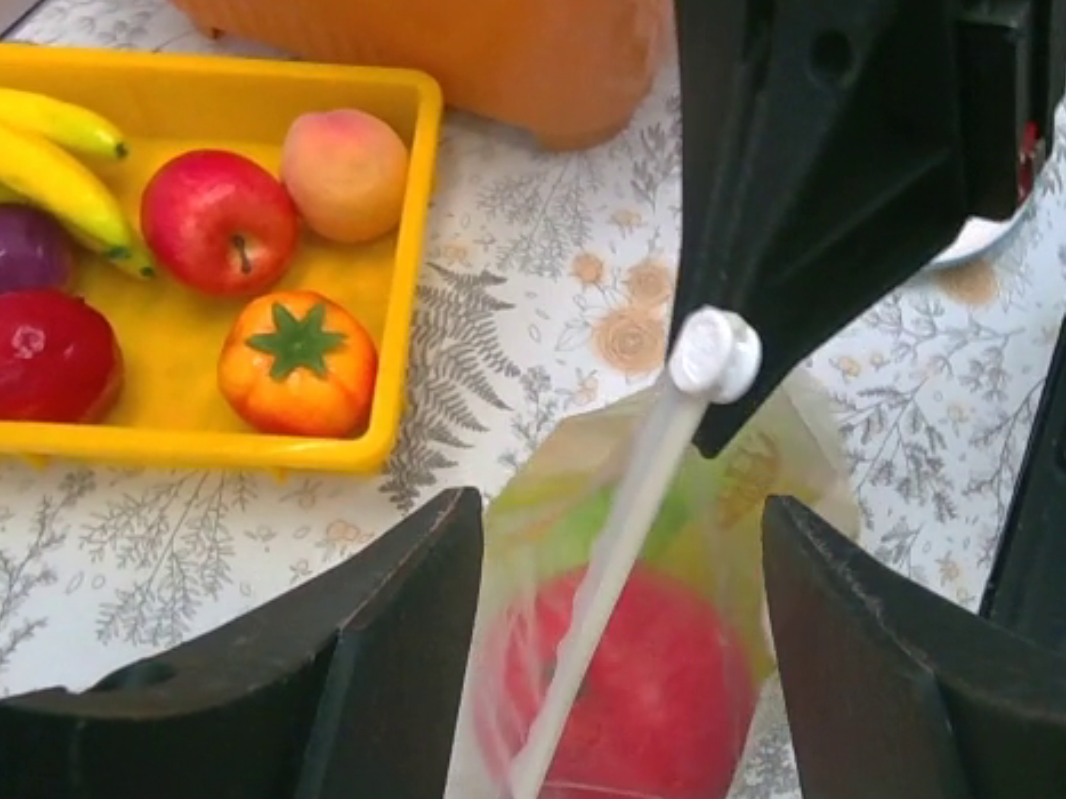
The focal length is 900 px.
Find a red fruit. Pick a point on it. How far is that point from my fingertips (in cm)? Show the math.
Where the fingertips would meet: at (619, 511), depth: about 14.9 cm
Red fruit: at (35, 354), depth: about 42.3 cm
Ahead = object depth - fingertip depth = 42.3 - 14.9 = 27.4 cm
Right of the fingertips: about -28.2 cm
Down from the fingertips: about -4.1 cm
Total distance = sqrt(ahead^2 + right^2 + down^2) = sqrt(27.4^2 + (-28.2)^2 + (-4.1)^2) = 39.5 cm
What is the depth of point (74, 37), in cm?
59.4
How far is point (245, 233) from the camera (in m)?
0.48
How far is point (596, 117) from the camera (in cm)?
55.8
